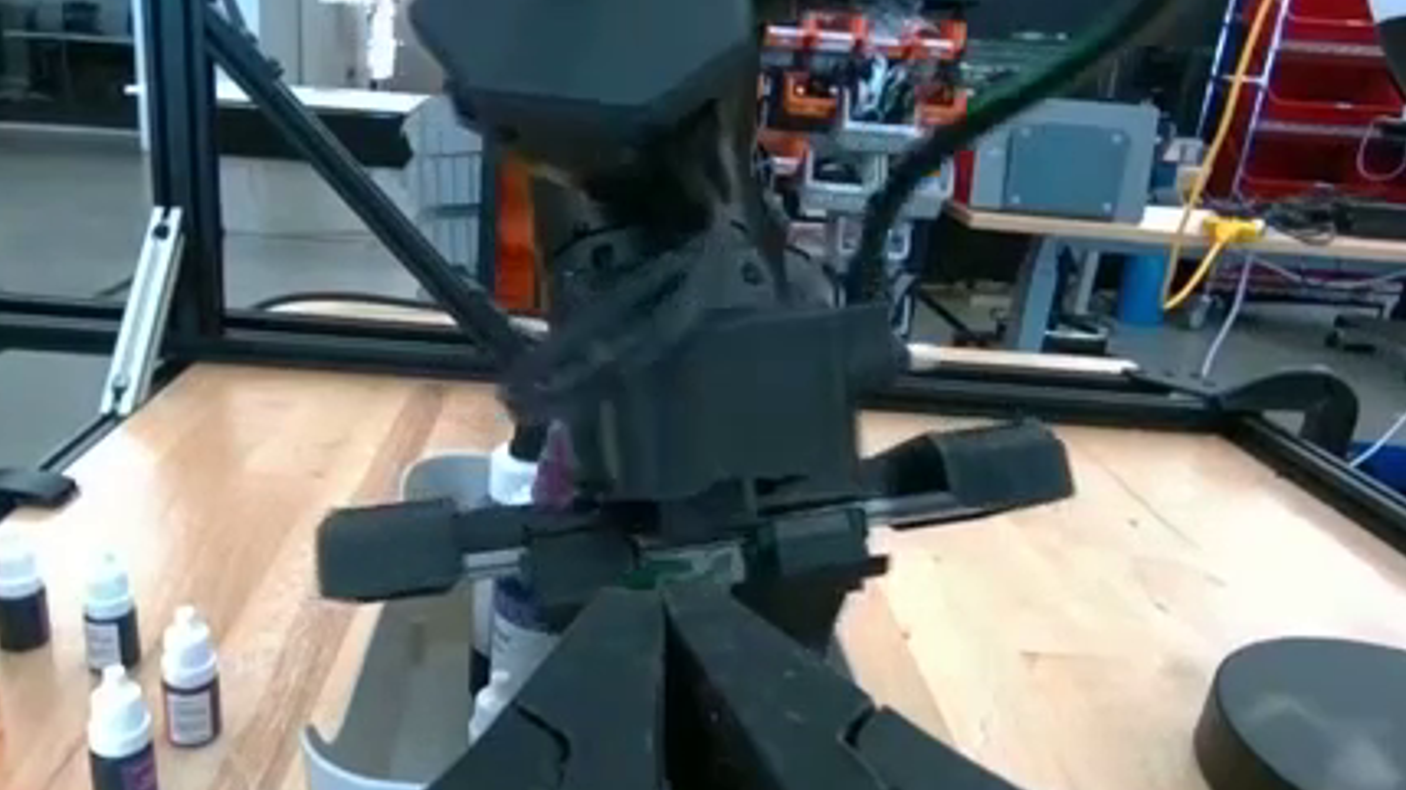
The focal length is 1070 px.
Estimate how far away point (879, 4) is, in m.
2.121
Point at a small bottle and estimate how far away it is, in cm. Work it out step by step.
Location: (188, 640)
Edges: (186, 607), (195, 744)
Span in the image = sqrt((195 - 186)**2 + (744 - 607)**2) = 137 px
Actual span ~ 4.8 cm
Depth = focal length * actual span / span in the image = 1070 * 4.8 / 137 = 37.5 cm
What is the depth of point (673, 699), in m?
0.089
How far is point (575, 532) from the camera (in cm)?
25.3
